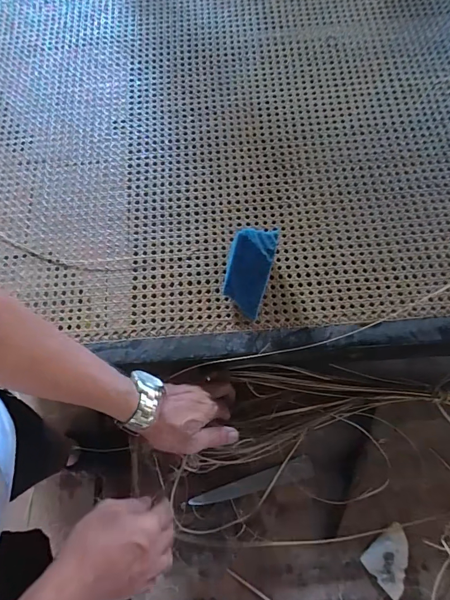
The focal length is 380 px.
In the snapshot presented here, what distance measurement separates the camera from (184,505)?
52.1 cm

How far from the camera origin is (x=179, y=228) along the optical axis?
1.784 ft

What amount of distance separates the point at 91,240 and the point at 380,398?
0.482 meters

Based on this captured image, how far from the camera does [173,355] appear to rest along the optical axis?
1.580 feet

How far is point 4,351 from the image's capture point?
33.1 centimetres

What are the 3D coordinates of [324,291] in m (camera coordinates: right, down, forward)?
(0.134, -0.012, 0.504)

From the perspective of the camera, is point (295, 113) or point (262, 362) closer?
point (262, 362)

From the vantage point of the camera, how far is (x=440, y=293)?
1.616 ft

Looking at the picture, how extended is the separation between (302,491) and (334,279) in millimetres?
302

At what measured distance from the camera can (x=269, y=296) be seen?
50.3 centimetres

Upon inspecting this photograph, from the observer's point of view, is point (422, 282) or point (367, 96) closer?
point (422, 282)

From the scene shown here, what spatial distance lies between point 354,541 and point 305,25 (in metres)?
0.840

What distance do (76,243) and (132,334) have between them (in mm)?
164

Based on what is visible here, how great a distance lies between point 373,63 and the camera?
63.9 centimetres

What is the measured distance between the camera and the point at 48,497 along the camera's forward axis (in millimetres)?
1095

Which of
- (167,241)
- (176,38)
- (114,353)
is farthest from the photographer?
(176,38)

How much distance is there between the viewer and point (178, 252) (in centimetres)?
53.2

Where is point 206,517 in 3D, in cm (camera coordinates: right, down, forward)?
(-2.6, 29.9, 51.6)

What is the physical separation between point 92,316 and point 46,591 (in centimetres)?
29.3

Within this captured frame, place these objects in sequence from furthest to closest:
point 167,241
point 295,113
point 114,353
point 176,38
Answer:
point 176,38, point 295,113, point 167,241, point 114,353

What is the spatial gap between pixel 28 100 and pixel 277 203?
18.78 inches

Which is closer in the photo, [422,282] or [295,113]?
[422,282]

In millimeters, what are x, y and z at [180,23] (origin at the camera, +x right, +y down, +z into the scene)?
(-82, -510, 694)
